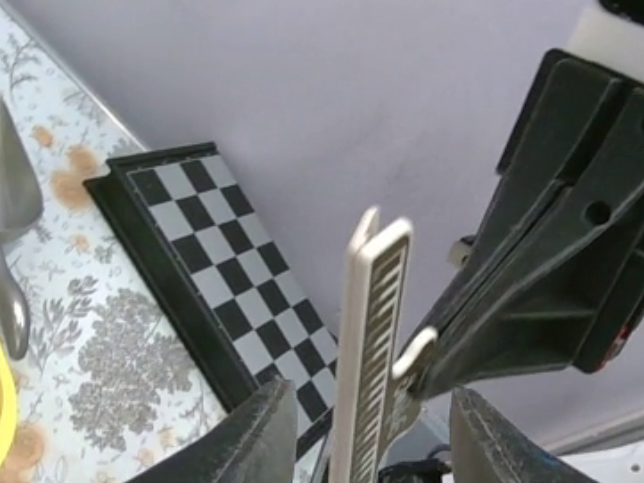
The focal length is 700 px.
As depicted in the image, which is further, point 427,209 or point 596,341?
point 427,209

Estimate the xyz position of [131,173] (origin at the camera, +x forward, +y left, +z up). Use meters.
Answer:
(0.653, 0.170, 0.059)

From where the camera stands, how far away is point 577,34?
9.83 inches

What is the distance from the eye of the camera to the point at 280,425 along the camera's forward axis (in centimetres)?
12.0

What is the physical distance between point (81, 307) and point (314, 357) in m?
0.24

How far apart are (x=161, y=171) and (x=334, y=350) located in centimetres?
25.3

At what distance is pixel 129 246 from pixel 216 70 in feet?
0.67

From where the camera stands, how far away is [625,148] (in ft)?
0.72

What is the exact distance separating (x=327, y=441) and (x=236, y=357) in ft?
0.53

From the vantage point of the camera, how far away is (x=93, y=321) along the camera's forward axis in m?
0.59

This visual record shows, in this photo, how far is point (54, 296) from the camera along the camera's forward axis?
57.1cm

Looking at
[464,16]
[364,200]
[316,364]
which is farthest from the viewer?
[364,200]

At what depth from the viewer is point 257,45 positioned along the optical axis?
70.8 cm

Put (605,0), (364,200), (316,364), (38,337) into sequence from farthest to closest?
(364,200) → (316,364) → (38,337) → (605,0)

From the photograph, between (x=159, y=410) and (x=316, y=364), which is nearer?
(x=159, y=410)

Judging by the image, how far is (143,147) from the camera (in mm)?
758

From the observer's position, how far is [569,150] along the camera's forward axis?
0.23m

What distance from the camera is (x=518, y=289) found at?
216 millimetres

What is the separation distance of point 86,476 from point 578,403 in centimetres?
60.3

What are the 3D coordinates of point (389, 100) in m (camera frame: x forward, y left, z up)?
(0.703, -0.068, 0.137)

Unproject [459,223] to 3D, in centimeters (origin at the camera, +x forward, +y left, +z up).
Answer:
(75.5, -14.9, 1.9)

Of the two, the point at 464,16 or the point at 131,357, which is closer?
the point at 131,357

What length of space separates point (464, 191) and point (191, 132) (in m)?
0.30
